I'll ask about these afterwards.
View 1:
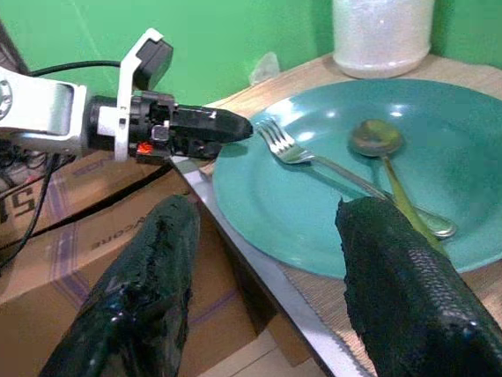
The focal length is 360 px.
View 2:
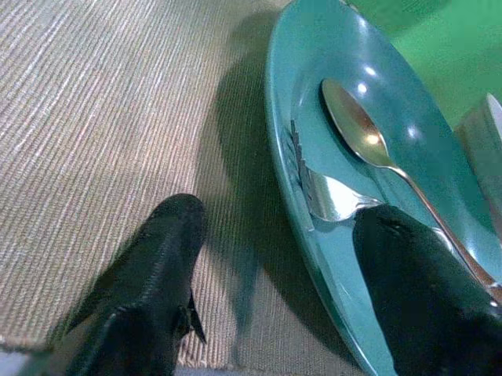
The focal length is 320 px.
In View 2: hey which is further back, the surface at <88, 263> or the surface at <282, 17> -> surface at <282, 17>
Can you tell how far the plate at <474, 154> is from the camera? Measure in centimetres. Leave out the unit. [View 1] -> 26.4
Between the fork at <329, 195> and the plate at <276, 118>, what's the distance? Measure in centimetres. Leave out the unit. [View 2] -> 3.9
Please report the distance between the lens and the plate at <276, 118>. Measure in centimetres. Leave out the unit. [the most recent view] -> 11.2
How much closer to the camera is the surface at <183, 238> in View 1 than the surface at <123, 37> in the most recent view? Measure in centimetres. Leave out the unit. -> 3.6
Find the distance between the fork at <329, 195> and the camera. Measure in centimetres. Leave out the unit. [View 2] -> 12.8
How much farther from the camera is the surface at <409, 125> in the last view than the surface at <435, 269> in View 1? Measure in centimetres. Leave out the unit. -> 17.9
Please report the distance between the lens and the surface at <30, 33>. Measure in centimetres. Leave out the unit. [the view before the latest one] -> 37.7
